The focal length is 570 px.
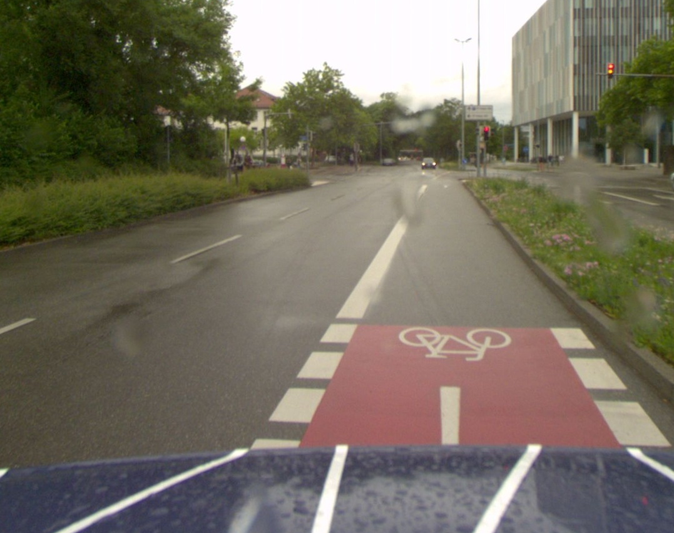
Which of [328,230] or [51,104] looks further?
[51,104]

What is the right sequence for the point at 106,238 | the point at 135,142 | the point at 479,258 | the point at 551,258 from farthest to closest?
the point at 135,142, the point at 106,238, the point at 479,258, the point at 551,258

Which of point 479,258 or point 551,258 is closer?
point 551,258

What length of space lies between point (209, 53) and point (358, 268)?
25800 mm

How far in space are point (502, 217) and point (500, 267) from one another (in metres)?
4.06

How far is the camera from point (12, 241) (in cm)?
985

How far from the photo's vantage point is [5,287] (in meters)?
7.91

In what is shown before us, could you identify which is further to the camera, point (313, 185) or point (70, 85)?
point (313, 185)

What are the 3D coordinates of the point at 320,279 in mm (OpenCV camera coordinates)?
(-227, 135, 7876)

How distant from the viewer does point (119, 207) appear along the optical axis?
12.7 m

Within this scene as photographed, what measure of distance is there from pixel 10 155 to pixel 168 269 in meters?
13.1

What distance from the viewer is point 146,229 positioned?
1374 centimetres

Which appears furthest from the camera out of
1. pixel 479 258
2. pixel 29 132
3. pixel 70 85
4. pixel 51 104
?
pixel 70 85

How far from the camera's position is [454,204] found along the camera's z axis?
58.3 feet

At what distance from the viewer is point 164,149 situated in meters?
29.5

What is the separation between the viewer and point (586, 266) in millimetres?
6871

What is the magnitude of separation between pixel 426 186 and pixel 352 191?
4.36 metres

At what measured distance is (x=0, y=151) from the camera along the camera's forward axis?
18175 mm

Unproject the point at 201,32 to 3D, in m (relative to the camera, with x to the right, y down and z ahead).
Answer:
(-7.01, -11.93, 27.62)

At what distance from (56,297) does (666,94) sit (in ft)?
118

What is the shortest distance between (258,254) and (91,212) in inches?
165

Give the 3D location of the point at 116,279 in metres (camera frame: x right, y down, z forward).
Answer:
(-3.16, 0.13, 8.37)

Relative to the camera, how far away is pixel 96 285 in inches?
312
